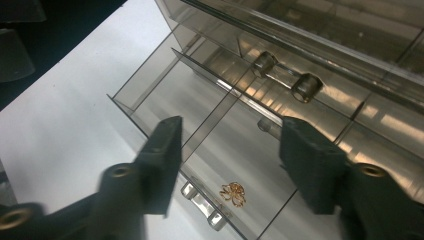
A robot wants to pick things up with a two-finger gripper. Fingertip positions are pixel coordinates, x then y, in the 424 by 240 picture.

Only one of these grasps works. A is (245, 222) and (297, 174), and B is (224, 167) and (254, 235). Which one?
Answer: B

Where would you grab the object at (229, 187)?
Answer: [[228, 220], [250, 176]]

